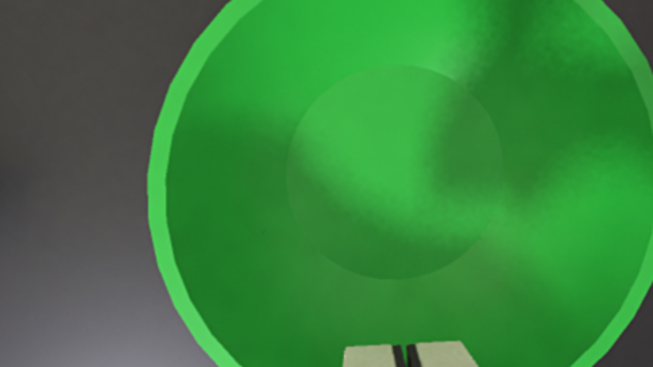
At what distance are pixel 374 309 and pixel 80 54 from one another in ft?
0.272

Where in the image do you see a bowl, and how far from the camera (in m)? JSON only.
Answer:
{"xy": [410, 174], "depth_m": 0.141}

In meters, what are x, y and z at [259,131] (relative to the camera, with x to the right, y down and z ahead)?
(-0.014, -0.011, 0.134)

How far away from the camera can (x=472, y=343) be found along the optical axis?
0.135 metres

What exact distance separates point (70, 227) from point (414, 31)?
0.086 meters

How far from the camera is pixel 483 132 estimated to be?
0.457 feet

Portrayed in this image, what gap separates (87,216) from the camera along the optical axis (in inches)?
5.76

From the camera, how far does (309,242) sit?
144mm

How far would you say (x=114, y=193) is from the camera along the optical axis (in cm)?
14.5

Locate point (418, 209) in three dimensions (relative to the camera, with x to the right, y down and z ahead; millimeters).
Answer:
(20, 6, 143)

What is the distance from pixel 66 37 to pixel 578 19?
101 mm

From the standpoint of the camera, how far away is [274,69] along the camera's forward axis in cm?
12.8

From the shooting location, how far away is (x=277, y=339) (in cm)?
13.0

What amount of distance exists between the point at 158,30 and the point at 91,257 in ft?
0.173

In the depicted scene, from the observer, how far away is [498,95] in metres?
0.135
